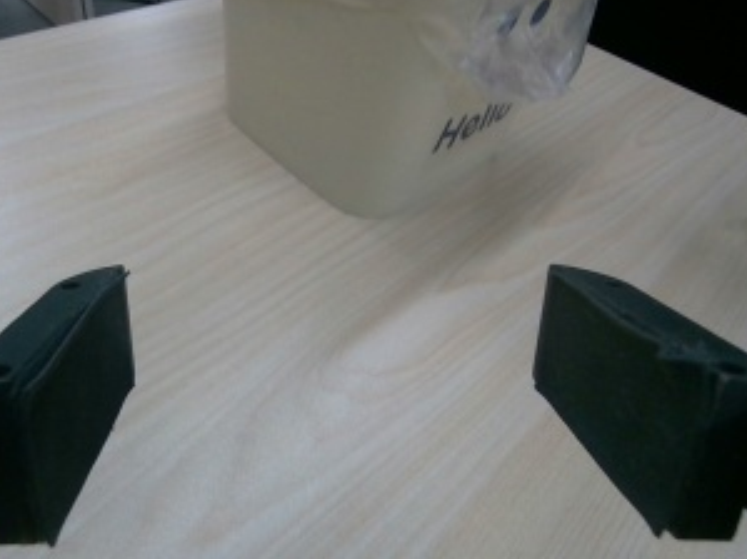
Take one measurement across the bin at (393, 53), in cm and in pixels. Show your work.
True span ≈ 18.0 cm
Edges: (228, 88), (563, 88)
Span in pixels = 563 - 228 = 335 px
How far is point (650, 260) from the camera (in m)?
0.306
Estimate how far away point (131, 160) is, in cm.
30.7
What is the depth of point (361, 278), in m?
0.268
